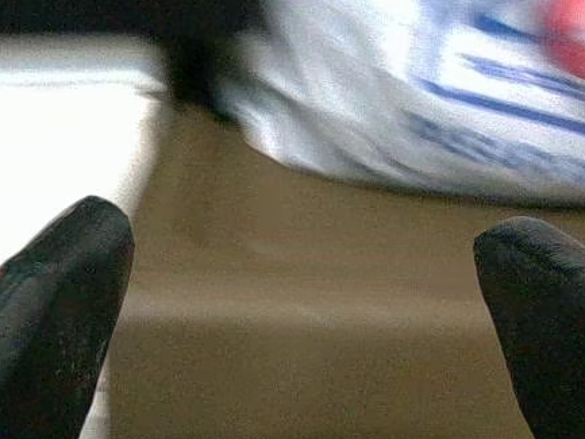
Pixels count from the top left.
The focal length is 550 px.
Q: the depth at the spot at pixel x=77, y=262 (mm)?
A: 74 millimeters
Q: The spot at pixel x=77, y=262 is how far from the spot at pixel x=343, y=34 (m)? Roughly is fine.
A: 0.24 meters
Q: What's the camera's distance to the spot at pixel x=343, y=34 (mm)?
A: 284 millimeters
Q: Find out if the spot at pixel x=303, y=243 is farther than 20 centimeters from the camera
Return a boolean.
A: true
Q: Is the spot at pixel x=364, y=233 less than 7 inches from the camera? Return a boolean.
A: false
